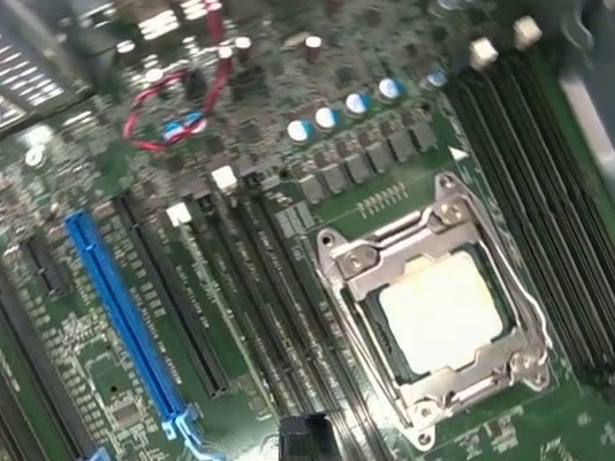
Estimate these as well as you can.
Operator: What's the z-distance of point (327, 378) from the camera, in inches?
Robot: Maybe 8.6 in.
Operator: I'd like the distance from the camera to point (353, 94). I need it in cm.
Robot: Its depth is about 21.9 cm.
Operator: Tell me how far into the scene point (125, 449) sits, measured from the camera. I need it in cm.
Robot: Roughly 21.0 cm from the viewpoint.
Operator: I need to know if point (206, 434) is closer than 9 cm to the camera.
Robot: no
